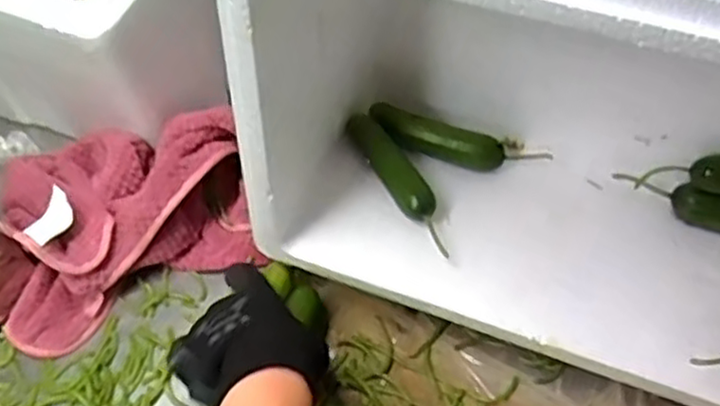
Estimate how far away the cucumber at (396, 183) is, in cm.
58.8
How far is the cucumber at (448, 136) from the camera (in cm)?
61.1
